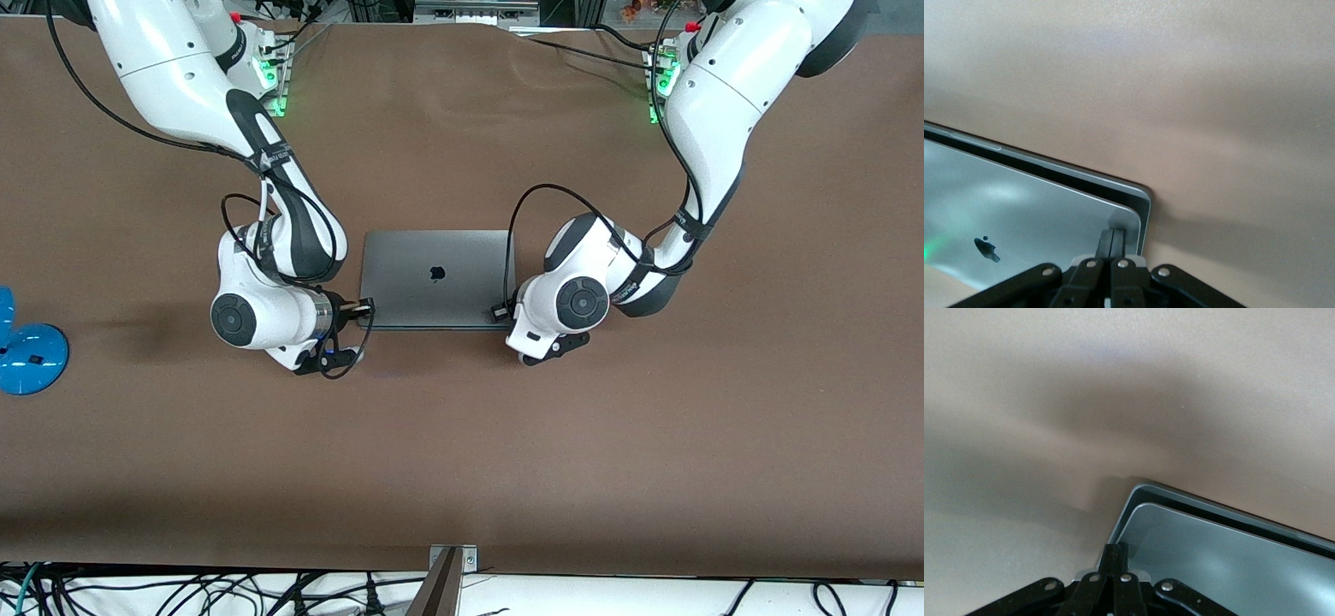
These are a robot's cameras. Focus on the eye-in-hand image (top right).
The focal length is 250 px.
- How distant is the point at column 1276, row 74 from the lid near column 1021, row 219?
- 20.1 cm or so.
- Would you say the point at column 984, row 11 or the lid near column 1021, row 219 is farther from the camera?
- The lid near column 1021, row 219 lies farther out.
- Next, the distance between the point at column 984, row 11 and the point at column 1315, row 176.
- Somewhere around 22.7 cm.
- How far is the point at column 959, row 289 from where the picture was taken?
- Close to 32.4 cm.
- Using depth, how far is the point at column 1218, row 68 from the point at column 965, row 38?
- That's roughly 17.5 cm.
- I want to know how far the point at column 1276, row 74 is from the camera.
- Estimated at 12.2 cm.
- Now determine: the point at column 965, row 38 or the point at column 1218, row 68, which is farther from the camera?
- Looks like the point at column 965, row 38.
